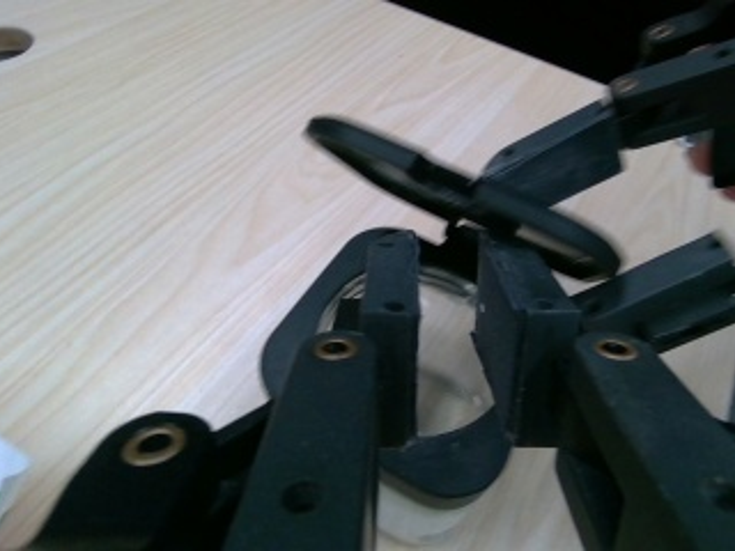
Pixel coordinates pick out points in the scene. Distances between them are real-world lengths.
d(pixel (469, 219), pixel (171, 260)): 19.0 cm
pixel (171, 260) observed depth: 26.6 cm
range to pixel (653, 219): 29.9 cm
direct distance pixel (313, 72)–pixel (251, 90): 5.0 cm
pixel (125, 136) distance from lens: 32.5 cm
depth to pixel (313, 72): 37.8 cm
